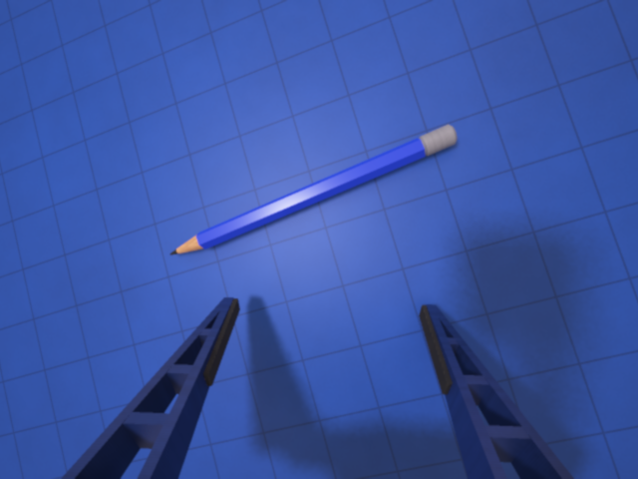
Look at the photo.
[request] If we only count the gripper's forward direction, how far is the pencil from the fingertips (cm)?
[reply] Looks like 2.9 cm.
[request] Tool tip moves 6 cm along its heading. Still short of point (227, 248) afterwards? Reply YES or NO.
[reply] NO
[request] Project the fingertip-to-point (521, 168) vector onto the approach axis: how long is it (cm)?
[reply] 3.1 cm in the pointing direction.
[request] To center the gripper on point (159, 285), go left or right?
[reply] Left.
[request] Based on this wrist cam shot, is point (521, 168) left of where the TCP is now? Reply YES or NO.
[reply] NO
[request] Horizontal alignment with point (227, 248) requires moving which way, left or right?
[reply] Point (227, 248)? left.
[request] How big is the sideways gap from the hand to the pencil, and which way (cm)?
[reply] Estimate: 0.3 cm to the left.
